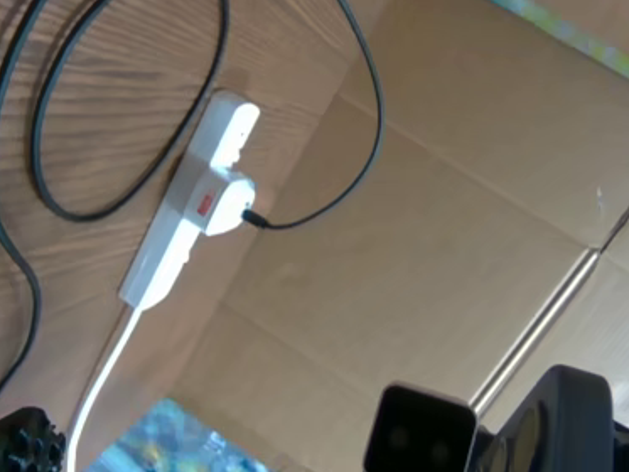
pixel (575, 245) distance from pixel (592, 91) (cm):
21
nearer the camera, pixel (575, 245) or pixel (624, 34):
pixel (624, 34)
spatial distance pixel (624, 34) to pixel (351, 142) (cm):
36
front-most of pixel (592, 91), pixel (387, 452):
pixel (387, 452)
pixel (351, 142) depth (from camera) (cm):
80
